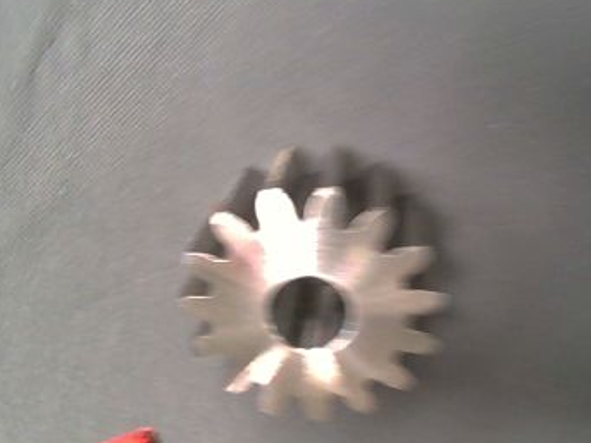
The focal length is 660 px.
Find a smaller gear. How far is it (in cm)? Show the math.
Location: (323, 264)
Opposite edges: (181, 302), (447, 302)
Span in the image = 447 - 181 = 266 px
Actual span ~ 5.4 cm
Depth = focal length * actual span / span in the image = 660 * 5.4 / 266 = 13.4 cm
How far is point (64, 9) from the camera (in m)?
0.13
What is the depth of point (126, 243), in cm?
15.4
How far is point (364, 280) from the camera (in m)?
0.13
